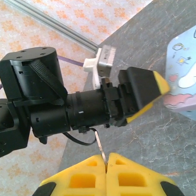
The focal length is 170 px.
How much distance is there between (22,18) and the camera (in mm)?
800

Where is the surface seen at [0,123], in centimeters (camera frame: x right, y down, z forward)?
(-12.2, 3.2, 21.6)

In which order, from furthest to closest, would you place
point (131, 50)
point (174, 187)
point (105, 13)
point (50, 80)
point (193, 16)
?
1. point (105, 13)
2. point (131, 50)
3. point (193, 16)
4. point (50, 80)
5. point (174, 187)

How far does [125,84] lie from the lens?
8.80 inches

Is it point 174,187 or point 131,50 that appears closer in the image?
point 174,187

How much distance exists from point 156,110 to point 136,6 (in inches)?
18.06

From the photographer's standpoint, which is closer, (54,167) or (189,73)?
(189,73)

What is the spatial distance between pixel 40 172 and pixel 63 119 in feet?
2.04

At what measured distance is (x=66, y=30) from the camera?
866 millimetres

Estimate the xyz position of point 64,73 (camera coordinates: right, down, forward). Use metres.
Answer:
(-0.167, -0.125, 0.861)

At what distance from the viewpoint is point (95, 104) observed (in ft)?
0.79

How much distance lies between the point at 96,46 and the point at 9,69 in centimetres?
77.8

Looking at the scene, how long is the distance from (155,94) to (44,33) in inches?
30.47

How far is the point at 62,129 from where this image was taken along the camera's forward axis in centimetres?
24.4

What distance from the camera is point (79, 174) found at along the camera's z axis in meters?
0.07

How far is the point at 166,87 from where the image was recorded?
8.83 inches

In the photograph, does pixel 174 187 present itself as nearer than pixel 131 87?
Yes

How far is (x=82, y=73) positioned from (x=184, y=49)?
69.5cm

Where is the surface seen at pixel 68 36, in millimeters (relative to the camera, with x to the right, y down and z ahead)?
(-151, -317, 889)

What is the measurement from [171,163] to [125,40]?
1.567 ft

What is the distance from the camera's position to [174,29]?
1.315ft

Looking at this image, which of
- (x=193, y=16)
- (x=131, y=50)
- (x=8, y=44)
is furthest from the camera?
(x=8, y=44)

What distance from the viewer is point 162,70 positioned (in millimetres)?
384
